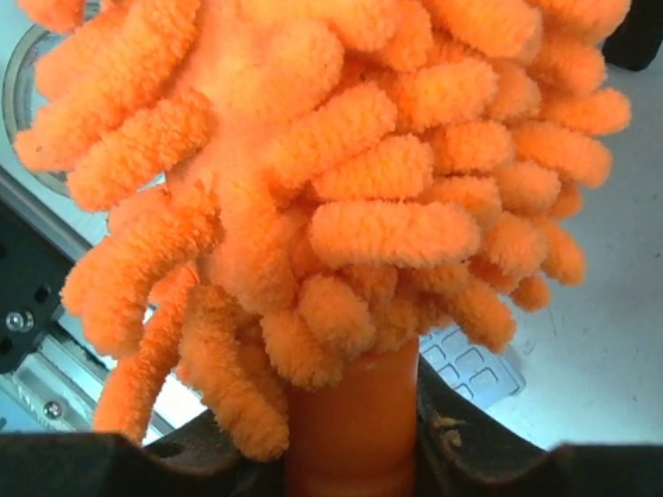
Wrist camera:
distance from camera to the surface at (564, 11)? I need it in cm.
7.5 centimetres
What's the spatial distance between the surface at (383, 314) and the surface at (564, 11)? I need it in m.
0.048 metres
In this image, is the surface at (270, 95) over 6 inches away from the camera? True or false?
false
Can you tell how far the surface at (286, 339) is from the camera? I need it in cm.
7.1 centimetres
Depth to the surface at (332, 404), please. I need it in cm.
8.0 centimetres
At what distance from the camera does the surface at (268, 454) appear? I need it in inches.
2.9 inches
